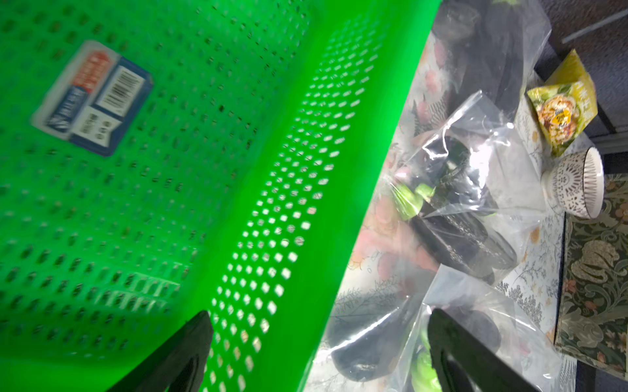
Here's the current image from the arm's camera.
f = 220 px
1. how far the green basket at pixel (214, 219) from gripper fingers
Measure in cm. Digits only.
10.0
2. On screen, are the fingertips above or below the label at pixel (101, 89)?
below
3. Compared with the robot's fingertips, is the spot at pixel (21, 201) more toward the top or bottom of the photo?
top
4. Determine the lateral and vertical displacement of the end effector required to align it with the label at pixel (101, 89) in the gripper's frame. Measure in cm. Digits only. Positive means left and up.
(12.5, 8.2)
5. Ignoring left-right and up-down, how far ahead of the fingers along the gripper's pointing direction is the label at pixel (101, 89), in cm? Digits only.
7.7
